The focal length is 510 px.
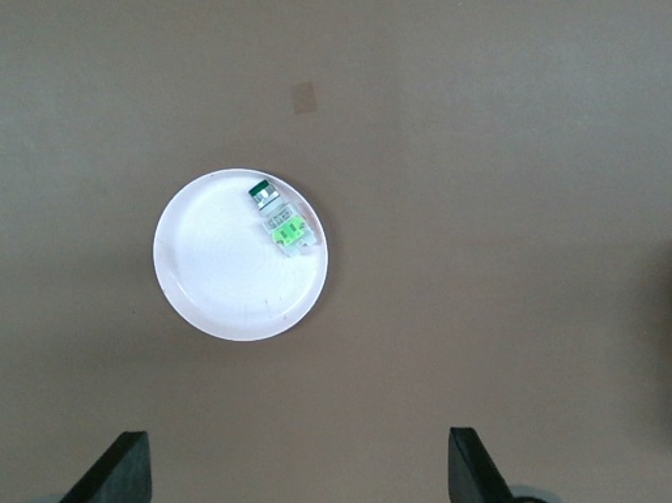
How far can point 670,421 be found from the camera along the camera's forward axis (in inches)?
22.88

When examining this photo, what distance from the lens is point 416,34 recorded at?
51.2cm

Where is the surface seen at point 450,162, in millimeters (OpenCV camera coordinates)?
(121, -94, 534)

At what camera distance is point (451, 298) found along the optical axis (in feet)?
1.838

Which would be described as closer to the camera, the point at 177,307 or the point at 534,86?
the point at 534,86

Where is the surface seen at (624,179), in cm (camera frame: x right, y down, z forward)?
(30.6, -7.6, 53.4)

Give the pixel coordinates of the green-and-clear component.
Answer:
[280, 220]

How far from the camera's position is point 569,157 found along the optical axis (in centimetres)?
53.1

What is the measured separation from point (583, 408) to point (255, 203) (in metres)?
0.439

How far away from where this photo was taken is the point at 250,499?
610mm

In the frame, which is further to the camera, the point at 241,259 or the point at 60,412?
the point at 60,412

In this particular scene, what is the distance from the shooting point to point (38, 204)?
551 millimetres

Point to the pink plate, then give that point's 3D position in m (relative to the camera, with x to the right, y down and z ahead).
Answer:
[226, 289], at (-0.121, 0.042, 0.561)

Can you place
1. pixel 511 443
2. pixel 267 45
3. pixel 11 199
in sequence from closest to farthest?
pixel 267 45 < pixel 11 199 < pixel 511 443

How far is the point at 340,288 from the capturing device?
0.560 meters

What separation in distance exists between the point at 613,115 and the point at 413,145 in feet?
0.688

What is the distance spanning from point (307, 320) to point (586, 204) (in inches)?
12.86

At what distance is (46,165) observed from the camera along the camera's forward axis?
1.782ft

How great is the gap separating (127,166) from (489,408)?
0.486 meters
